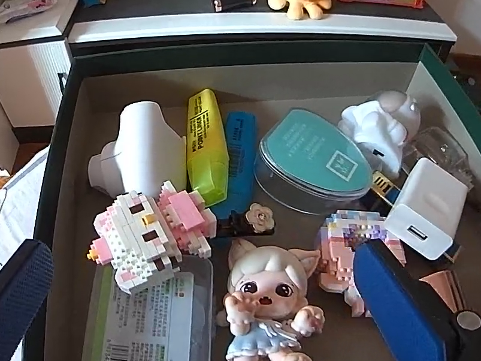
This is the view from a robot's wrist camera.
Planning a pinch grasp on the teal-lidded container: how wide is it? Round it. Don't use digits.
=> six centimetres
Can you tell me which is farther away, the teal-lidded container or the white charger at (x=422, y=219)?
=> the teal-lidded container
